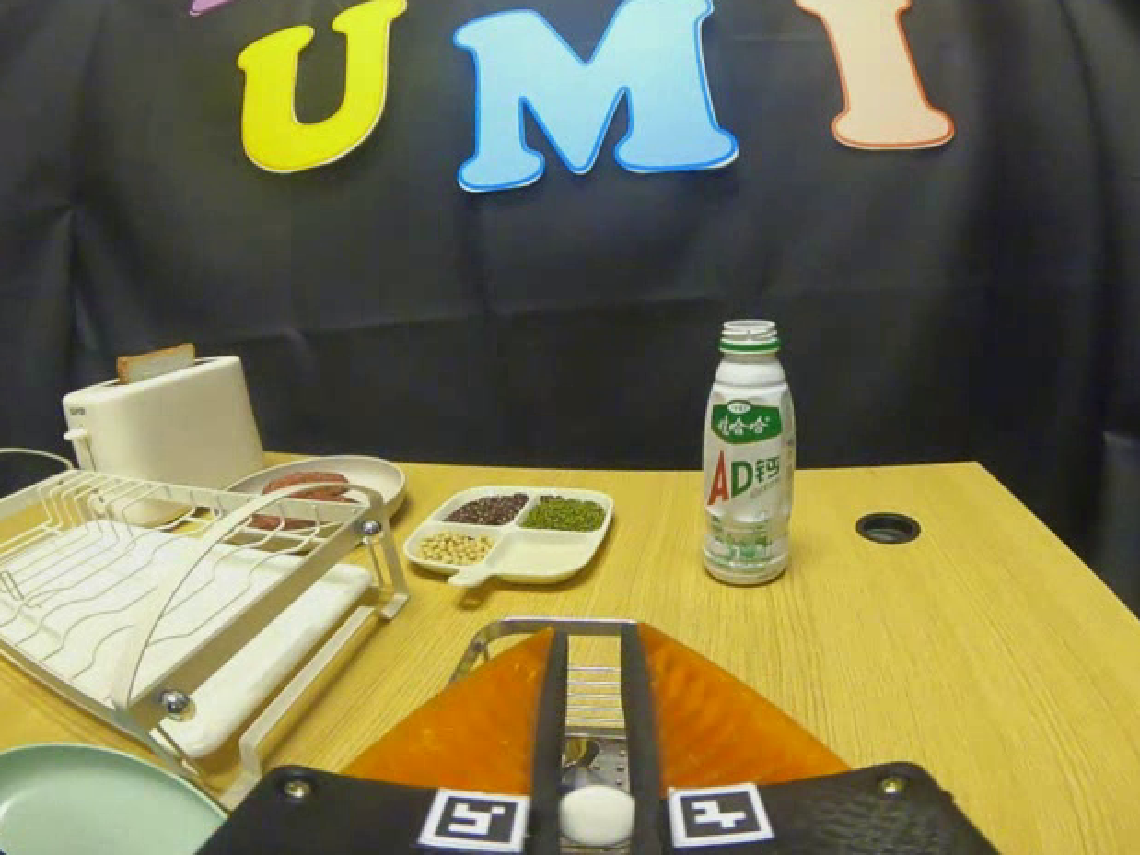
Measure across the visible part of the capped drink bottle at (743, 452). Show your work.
Physical span ≈ 5.8 cm
Endpoints: (704, 452), (794, 452)
Span in pixels = 794 - 704 = 90 px
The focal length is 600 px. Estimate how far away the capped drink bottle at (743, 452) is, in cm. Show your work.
Depth = focal length · physical span / span in pixels = 600 · 5.8 / 90 = 38.7 cm
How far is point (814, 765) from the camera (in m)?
0.07
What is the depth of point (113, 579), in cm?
34.6
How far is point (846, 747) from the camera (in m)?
0.22
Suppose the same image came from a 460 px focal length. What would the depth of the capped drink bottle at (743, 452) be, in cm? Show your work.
Depth = focal length · physical span / span in pixels = 460 · 5.8 / 90 = 29.6 cm
